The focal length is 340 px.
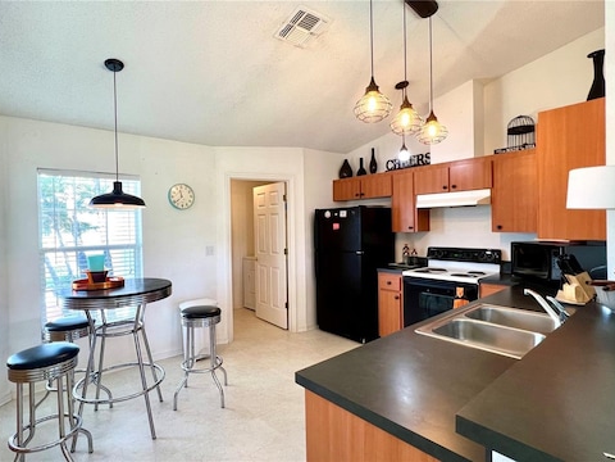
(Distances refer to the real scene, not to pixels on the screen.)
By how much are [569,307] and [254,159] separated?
321cm

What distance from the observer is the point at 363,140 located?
4477 mm

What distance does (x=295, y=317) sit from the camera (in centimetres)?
439

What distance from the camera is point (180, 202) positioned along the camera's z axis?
3.57 meters

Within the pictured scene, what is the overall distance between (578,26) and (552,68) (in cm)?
42

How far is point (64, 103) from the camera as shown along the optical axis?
254 centimetres

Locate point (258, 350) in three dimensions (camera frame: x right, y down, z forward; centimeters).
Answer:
(-57, 134, 375)

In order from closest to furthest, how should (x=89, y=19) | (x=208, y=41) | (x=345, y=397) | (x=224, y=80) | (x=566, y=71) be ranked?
(x=345, y=397), (x=89, y=19), (x=208, y=41), (x=224, y=80), (x=566, y=71)

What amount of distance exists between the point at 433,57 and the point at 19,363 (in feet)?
12.1

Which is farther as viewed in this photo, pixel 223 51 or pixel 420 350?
pixel 223 51

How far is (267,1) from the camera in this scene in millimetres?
2070

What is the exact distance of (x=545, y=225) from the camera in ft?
9.37

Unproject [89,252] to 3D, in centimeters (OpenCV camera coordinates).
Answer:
(-208, 20, 301)

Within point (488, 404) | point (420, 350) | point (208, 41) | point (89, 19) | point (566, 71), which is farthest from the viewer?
point (566, 71)

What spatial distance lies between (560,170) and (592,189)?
5.40 feet

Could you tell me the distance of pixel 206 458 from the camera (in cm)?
202

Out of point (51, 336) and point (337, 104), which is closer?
point (51, 336)

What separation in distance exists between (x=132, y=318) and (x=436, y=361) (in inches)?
116

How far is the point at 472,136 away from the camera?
11.5 ft

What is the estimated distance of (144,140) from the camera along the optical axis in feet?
10.9

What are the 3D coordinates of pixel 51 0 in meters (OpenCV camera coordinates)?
(-1.39, -1.25, 1.70)

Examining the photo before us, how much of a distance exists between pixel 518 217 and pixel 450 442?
2.93 metres

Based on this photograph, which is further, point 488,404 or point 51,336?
point 51,336
